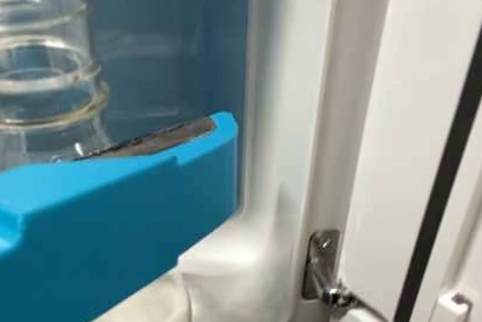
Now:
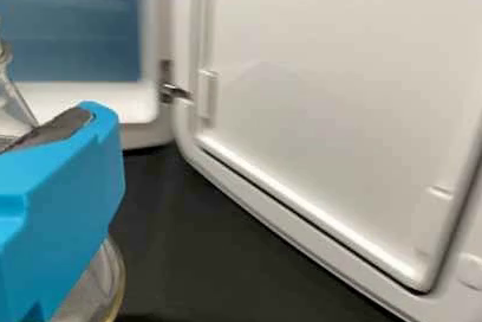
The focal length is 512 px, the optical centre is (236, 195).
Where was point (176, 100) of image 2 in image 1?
[345, 312]
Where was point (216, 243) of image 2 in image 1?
out of view
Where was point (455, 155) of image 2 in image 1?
out of view
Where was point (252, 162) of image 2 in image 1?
out of view
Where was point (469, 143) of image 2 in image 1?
out of view
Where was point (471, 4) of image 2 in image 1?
out of view
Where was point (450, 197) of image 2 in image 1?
out of view
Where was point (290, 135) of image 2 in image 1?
out of view
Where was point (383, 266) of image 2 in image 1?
out of view
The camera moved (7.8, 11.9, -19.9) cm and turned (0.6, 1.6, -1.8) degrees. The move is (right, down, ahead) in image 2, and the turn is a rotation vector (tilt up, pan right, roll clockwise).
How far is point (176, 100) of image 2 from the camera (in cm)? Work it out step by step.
Match in image 1: (345, 312)
Lens distortion: small
Corrected for the turn = (345, 312) rotated by (-0.6, -1.6, 1.8) degrees = (327, 320)
Shift in y = 320 - 100 = 220 px
Pixels from centre = 320 - 195 = 125 px
Depth = (focal length * move down - pixels from centre * move ahead) / shift = (512 * 11.9 - 125 * (-19.9)) / 220 = (6092.8 - (-2487.5)) / 220 = 8580.3 / 220 = 39.0 cm
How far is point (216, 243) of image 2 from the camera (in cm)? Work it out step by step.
Match in image 1: out of view, so can't triangulate
Depth ≈ 33.1 cm
